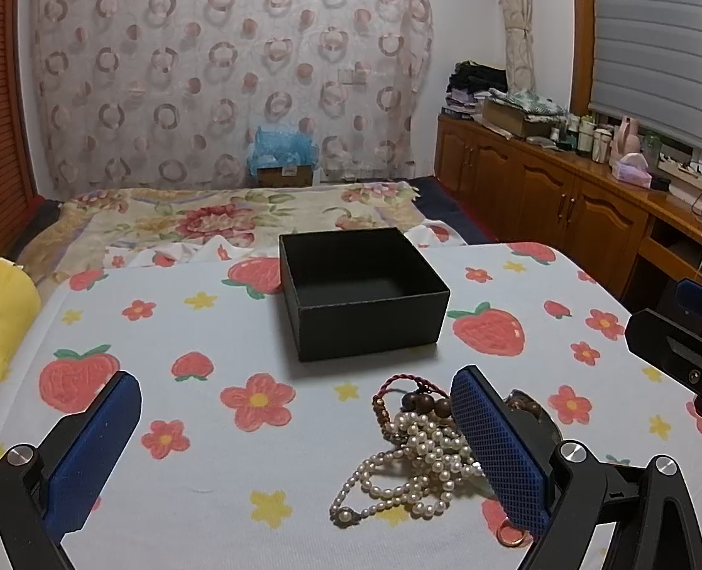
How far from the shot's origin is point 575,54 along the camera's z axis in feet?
4.970

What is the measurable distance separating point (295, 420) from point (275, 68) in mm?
2067

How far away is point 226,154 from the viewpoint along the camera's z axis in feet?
6.599

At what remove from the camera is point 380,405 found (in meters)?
0.278

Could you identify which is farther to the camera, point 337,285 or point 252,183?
point 252,183

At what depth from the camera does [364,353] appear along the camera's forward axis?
0.327 m

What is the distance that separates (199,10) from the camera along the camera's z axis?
153.7 centimetres

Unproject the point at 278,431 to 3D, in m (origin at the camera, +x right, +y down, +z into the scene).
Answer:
(-0.048, 0.103, 0.254)

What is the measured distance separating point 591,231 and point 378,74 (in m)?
1.435

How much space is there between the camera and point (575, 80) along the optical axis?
1.583 meters

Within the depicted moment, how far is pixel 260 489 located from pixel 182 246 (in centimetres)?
88.6

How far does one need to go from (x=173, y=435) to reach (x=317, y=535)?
12.2 cm

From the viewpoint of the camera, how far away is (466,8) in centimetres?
188.2

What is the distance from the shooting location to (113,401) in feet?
0.276

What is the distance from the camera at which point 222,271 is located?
1.387ft

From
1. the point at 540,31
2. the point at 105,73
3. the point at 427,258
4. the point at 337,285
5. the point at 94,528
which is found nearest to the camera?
the point at 94,528

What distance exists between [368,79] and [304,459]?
85.78 inches

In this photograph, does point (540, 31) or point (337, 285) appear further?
point (540, 31)

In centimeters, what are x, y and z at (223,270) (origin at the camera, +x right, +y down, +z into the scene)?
(-14.6, -1.6, 42.6)

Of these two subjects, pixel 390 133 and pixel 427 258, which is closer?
pixel 427 258

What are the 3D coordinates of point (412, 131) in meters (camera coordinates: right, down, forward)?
(0.407, -0.951, 2.274)

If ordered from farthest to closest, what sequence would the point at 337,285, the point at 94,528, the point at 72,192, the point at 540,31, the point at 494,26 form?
the point at 494,26 → the point at 72,192 → the point at 540,31 → the point at 337,285 → the point at 94,528

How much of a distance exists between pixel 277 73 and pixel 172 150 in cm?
73.2
